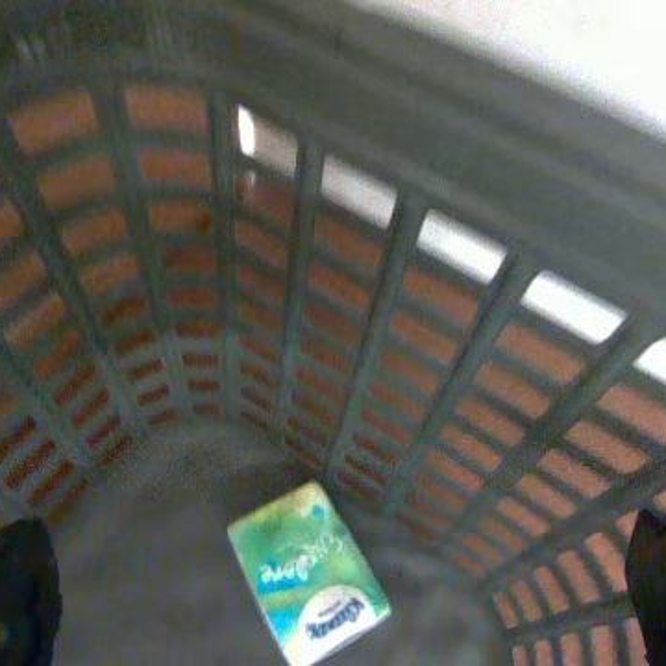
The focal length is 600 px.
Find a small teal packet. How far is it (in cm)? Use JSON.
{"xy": [313, 583], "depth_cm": 29.4}
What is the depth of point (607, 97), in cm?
31.8
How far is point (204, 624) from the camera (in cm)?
29.9
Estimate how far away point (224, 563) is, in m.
0.315
